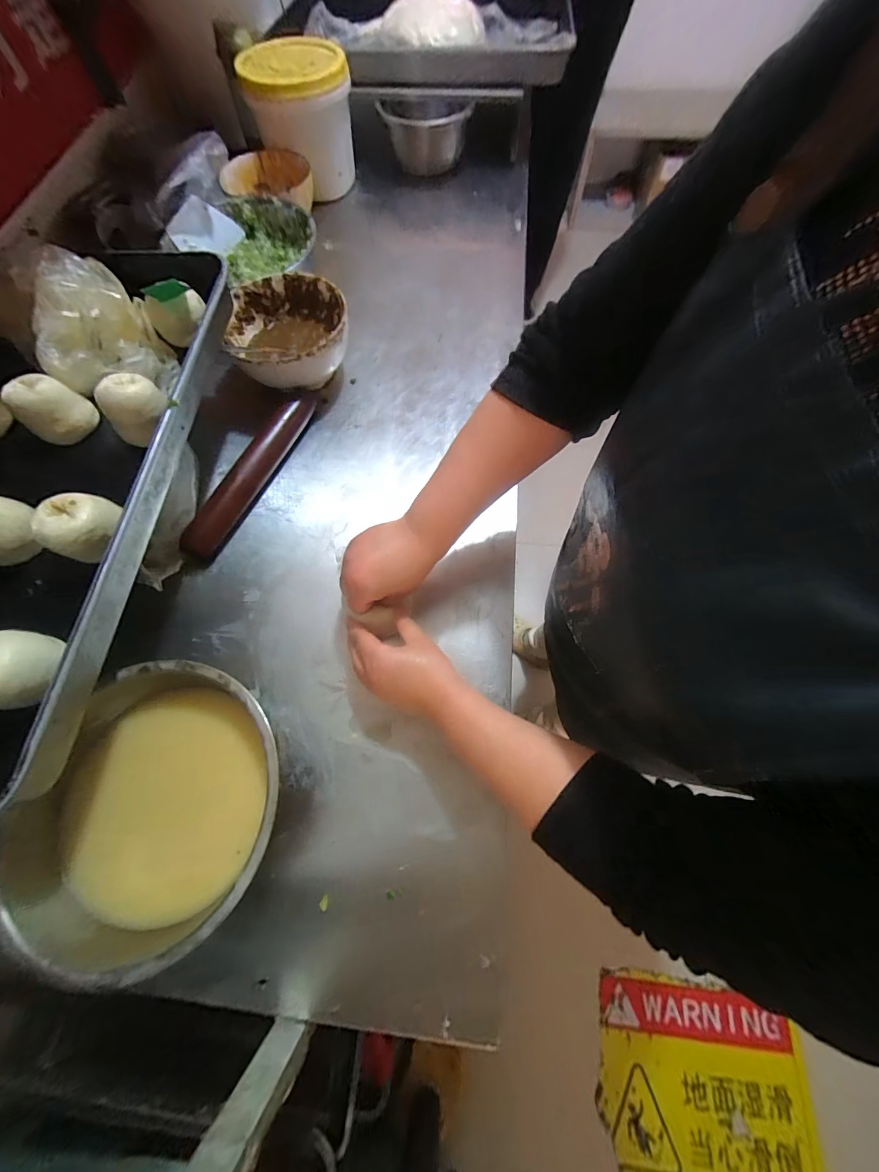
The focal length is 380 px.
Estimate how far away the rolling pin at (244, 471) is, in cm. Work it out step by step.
Edges: (309, 393), (188, 561)
Physical span ≈ 26.9 cm
Span in pixels = √((309 − 188)² + (561 − 393)²) = 207 px
Distance from the camera = focal length × physical span / span in pixels = 380 × 26.9 / 207 = 49.4 cm
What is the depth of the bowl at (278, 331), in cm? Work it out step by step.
Edges: (224, 332), (347, 332)
Physical span ≈ 17.7 cm
Span in pixels = 347 − 224 = 123 px
Distance from the camera = focal length × physical span / span in pixels = 380 × 17.7 / 123 = 54.7 cm
